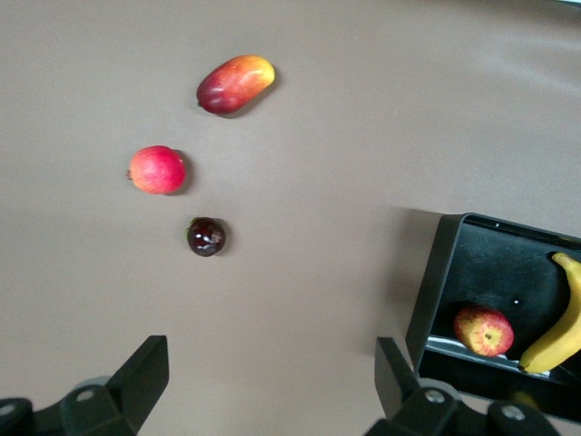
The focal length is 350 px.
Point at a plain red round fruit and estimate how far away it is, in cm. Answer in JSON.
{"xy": [156, 172], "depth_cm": 51.5}
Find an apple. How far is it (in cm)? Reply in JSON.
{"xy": [483, 329], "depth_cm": 49.8}
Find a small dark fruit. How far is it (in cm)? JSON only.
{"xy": [206, 235], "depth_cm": 53.3}
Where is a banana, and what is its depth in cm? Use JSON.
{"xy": [559, 342], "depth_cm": 51.2}
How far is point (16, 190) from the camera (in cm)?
60.2
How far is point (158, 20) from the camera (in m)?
0.556
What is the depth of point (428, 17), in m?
0.525
